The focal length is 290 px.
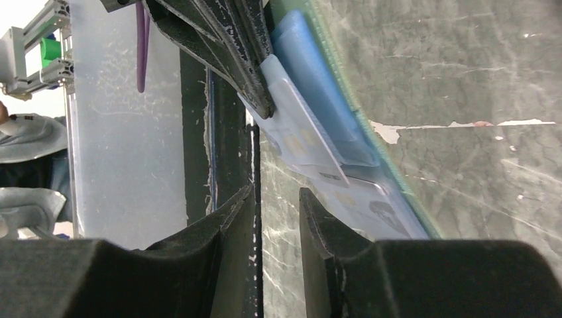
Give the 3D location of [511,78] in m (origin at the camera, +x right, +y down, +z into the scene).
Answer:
(0.132, -0.046, 0.166)

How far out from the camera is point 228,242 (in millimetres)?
85

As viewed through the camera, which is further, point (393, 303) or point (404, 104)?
point (404, 104)

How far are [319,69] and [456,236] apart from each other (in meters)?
0.15

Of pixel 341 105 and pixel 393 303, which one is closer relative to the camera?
pixel 393 303

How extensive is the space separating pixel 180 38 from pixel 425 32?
15.6 centimetres

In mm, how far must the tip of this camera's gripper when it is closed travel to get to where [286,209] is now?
128

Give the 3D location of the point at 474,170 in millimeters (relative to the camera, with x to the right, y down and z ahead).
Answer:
(119, 8, 180)

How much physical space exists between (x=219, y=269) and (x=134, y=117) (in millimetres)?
429

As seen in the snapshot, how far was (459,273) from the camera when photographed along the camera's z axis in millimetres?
31

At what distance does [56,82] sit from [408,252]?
2.687 ft

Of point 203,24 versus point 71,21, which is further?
point 71,21

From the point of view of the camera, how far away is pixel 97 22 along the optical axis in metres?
0.50

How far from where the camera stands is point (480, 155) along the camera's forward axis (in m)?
0.18

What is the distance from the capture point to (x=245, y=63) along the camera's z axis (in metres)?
0.12

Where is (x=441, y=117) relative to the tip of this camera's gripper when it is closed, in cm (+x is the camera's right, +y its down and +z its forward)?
(10.9, -4.5, 4.0)

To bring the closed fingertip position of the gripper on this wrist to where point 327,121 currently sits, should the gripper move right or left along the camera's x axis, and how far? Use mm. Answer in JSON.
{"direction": "right", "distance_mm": 23}

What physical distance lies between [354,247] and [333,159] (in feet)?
0.18

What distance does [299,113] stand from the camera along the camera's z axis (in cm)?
12.0

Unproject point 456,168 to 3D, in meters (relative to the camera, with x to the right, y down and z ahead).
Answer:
(0.111, 0.007, 0.186)

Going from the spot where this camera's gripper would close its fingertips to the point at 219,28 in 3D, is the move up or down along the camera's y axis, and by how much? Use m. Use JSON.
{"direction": "up", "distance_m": 0.070}

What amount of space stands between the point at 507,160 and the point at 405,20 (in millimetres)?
113

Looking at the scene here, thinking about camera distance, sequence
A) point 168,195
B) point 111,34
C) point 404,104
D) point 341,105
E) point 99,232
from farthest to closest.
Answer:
point 99,232 → point 111,34 → point 168,195 → point 404,104 → point 341,105

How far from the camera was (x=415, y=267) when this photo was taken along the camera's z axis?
0.03 m

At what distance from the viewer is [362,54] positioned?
21.9 cm

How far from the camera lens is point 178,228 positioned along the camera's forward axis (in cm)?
37.9

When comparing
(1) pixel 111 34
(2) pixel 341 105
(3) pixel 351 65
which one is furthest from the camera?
(1) pixel 111 34
